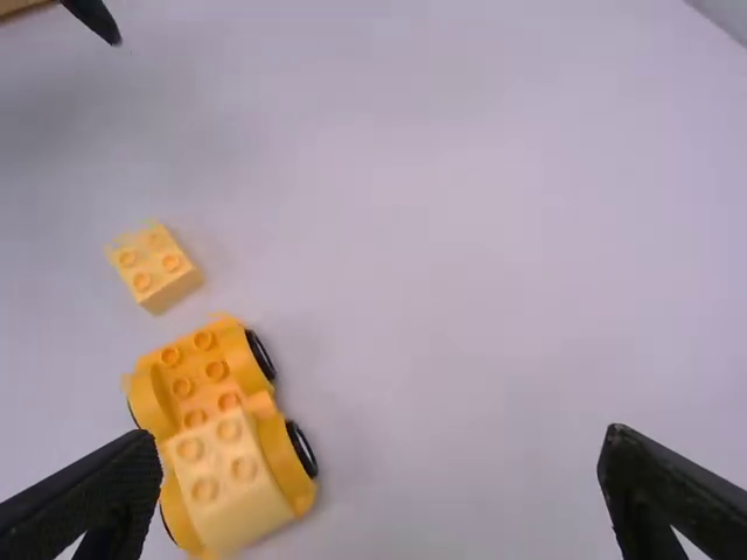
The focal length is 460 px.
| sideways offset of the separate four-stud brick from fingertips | 11.2 centimetres left |
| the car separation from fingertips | 13.5 centimetres |
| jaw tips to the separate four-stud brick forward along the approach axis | 14.0 centimetres |
